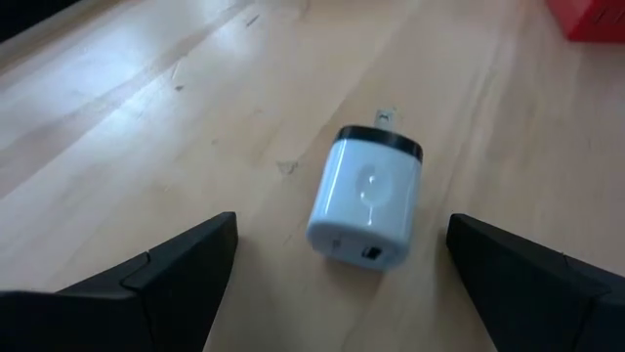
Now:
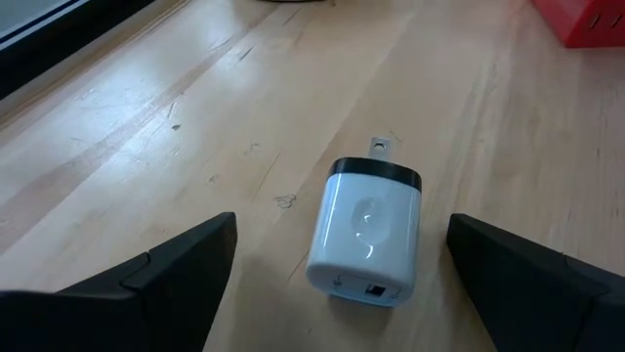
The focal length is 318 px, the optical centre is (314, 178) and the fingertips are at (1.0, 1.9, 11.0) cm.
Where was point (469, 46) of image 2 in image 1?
[474, 31]
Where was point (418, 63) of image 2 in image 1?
[424, 43]
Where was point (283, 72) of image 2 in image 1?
[288, 42]
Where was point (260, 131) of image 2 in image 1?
[263, 96]
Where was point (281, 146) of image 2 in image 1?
[285, 113]
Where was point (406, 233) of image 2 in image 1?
[406, 199]
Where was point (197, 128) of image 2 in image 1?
[200, 91]
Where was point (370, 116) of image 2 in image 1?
[374, 91]
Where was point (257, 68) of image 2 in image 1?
[262, 36]
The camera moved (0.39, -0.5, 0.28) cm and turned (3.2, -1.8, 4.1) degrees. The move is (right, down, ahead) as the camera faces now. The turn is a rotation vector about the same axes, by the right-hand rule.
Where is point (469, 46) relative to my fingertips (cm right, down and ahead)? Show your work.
Match in image 1: (474, 31)
Lens distortion: small
With the camera's turn undone = (474, 31) rotated by (-3.2, 1.8, -4.1) degrees = (472, 39)
Disparity in y = 39 − 46 = -7 px, too small to triangulate
Depth ≈ 15.1 cm
Right of the camera ≈ 7.5 cm
Down from the camera ≈ -6.4 cm
From the fingertips = (right, down, depth) − fingertips = (7.5, -6.4, 15.1) − (1.0, 1.9, 11.0) = (6.5, -8.3, 4.1) cm
Between the fingers? no
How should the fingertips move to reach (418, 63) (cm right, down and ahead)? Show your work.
Match in image 1: (424, 43)
Lens distortion: small
With the camera's turn undone = (424, 43) rotated by (-3.2, 1.8, -4.1) degrees = (423, 54)
Disparity in y = 54 − 63 = -9 px, too small to triangulate
Depth ≈ 14.8 cm
Right of the camera = (x − centre x) × depth ÷ focal length = (418 − 314) × 14.8 ÷ 318 = 4.8 cm
Down from the camera = (y − centre y) × depth ÷ focal length = (63 − 178) × 14.8 ÷ 318 = -5.4 cm
From the fingertips = (right, down, depth) − fingertips = (4.8, -5.4, 14.8) − (1.0, 1.9, 11.0) = (3.8, -7.3, 3.8) cm
Between the fingers? no
